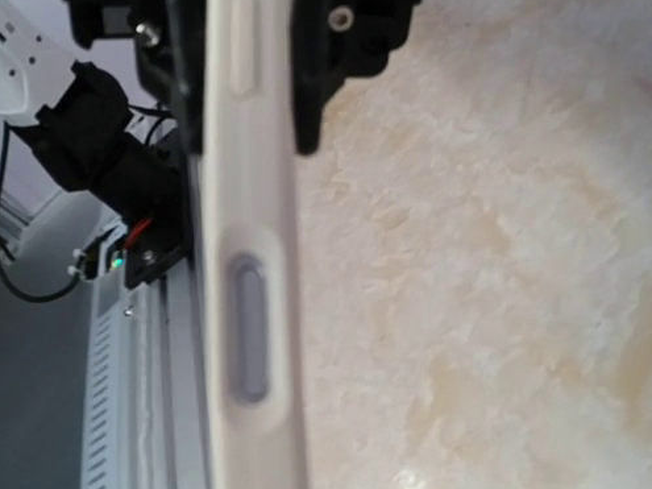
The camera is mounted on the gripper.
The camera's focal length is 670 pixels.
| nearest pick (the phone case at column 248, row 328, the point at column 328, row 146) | phone case at column 248, row 328 |
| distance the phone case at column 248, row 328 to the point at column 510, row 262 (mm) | 261 |
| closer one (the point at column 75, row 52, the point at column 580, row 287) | point at column 580, row 287 |
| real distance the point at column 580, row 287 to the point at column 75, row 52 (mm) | 618 |
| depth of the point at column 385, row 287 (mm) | 366 |
